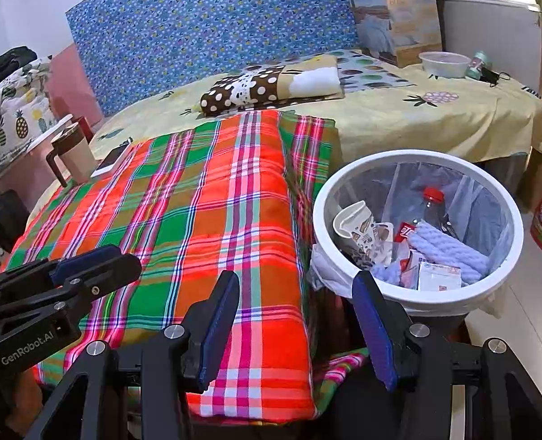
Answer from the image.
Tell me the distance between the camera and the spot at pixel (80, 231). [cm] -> 38.7
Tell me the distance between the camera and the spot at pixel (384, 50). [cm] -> 105.4
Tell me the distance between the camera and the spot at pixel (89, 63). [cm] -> 121.1
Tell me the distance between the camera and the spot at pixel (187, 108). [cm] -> 106.8
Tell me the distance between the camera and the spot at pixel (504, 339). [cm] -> 49.3
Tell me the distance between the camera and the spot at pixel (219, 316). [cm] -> 8.7
